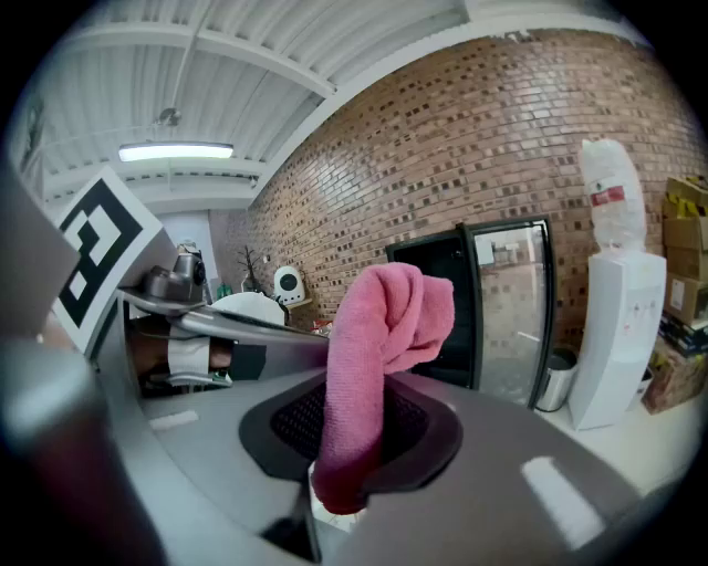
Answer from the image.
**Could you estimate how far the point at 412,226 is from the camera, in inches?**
40.7

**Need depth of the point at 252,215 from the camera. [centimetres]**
250.2

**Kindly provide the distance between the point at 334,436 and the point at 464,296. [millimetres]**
1021

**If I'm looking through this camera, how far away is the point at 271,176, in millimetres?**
1927

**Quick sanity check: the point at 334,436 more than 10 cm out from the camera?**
no

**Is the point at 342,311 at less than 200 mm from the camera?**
yes

